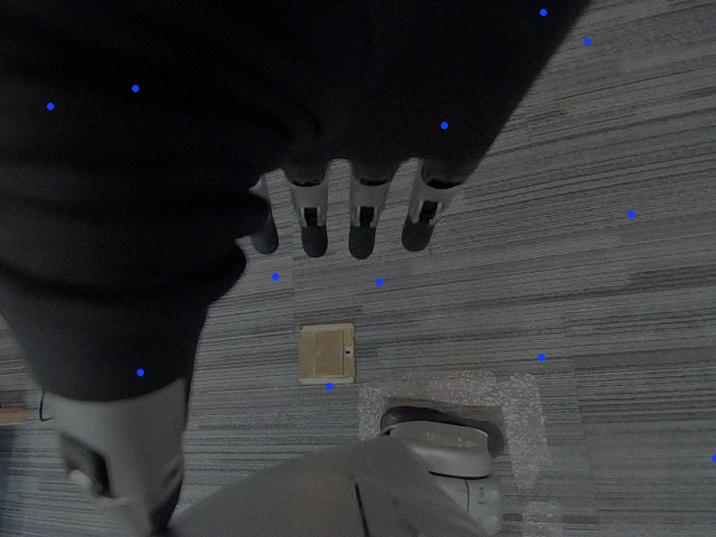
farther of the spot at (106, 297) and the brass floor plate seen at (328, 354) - the brass floor plate seen at (328, 354)
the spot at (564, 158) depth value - 64 centimetres
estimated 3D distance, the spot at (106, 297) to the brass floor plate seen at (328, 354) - 61 centimetres
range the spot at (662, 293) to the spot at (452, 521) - 59 centimetres
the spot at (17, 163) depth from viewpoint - 6 centimetres
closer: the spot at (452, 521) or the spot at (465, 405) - the spot at (452, 521)
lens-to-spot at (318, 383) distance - 64 centimetres
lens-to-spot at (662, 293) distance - 54 centimetres
